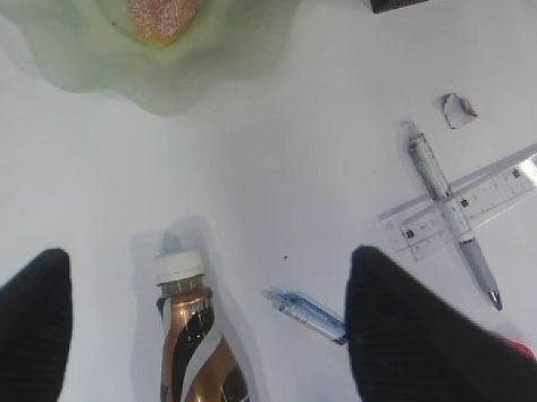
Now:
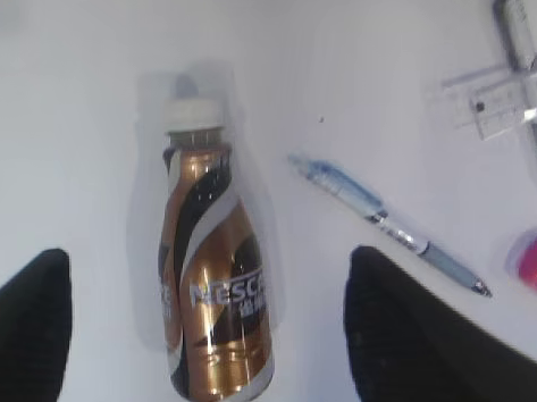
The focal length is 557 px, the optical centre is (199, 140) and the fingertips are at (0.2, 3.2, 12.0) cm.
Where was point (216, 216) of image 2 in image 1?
[204, 353]
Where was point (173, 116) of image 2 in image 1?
[162, 269]
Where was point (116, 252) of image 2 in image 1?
[124, 398]
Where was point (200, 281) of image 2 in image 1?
out of view
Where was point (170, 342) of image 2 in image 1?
out of view
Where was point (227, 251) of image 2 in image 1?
[216, 384]
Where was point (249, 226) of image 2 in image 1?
[233, 359]
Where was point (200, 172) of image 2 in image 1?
[188, 316]
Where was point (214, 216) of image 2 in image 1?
[202, 353]
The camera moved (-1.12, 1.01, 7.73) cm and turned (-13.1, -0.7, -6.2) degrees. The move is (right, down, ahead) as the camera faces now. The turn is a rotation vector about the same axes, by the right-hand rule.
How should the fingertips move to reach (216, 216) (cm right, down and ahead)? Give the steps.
In image 1: (204, 353)
Lens distortion: small
Corrected for the turn = (204, 353) rotated by (13.1, 0.7, 6.2) degrees = (195, 216)
Disparity in x = 195 - 216 = -21 px
Pixels from centre = 195 - 199 = -4 px
Depth = (focal length · move right - pixels from centre · move ahead) / disparity = (557 · (-1.12) - (-4) · 7.73) / (-21) = (-623.84 - (-30.92)) / (-21) = -592.92 / (-21) = 28.2 cm
Right of the camera = (x - centre x) · depth / focal length = (216 - 199) · 28.2 / 557 = 0.9 cm
Down from the camera = (y - centre y) · depth / focal length = (216 - 140) · 28.2 / 557 = 3.8 cm
Offset = (right, down, depth) - fingertips = (0.9, 3.8, 28.2) - (0.2, 3.2, 12.0) = (0.7, 0.6, 16.2) cm
Between the fingers? no
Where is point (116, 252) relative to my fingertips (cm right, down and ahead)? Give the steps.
In image 1: (124, 398)
Lens distortion: small
Corrected for the turn = (124, 398) rotated by (13.1, 0.7, 6.2) degrees = (117, 248)
Disparity in y = 248 - 252 = -4 px, too small to triangulate
Depth ≈ 33.3 cm
Right of the camera = (x - centre x) · depth / focal length = (116 - 199) · 33.3 / 557 = -5.0 cm
Down from the camera = (y - centre y) · depth / focal length = (252 - 140) · 33.3 / 557 = 6.7 cm
Offset = (right, down, depth) - fingertips = (-5.0, 6.7, 33.3) - (0.2, 3.2, 12.0) = (-5.2, 3.5, 21.3) cm
Between the fingers? no
